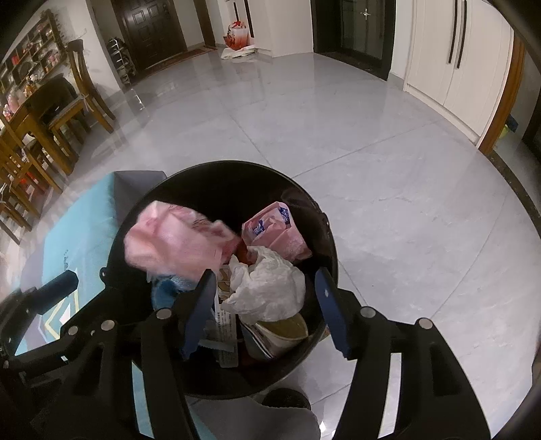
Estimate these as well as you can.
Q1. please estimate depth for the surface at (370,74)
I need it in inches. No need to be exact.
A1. Approximately 46 inches.

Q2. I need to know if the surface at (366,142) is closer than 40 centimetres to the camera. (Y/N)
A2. N.

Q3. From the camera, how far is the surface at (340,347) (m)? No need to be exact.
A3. Approximately 0.07 metres.

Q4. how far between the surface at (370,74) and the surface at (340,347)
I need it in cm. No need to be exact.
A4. Approximately 175 centimetres.

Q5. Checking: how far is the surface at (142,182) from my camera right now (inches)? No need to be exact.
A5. Approximately 15 inches.

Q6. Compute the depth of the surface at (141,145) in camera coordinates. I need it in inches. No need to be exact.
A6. Approximately 37 inches.

